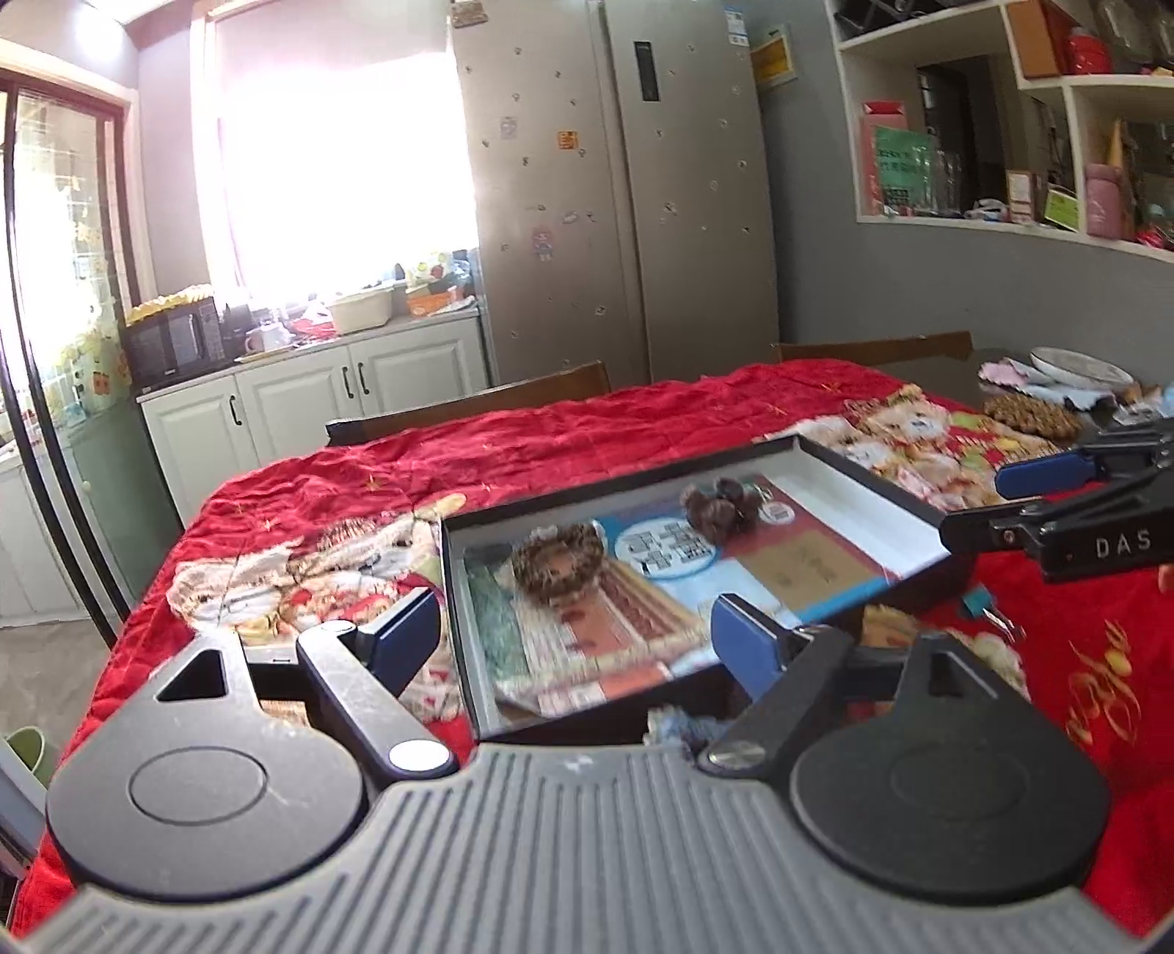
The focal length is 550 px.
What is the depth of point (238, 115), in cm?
165.0
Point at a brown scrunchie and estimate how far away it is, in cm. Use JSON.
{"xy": [544, 584], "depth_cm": 34.6}
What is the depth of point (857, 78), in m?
1.082
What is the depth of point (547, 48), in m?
1.203
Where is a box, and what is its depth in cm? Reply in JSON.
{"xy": [837, 541], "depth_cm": 36.6}
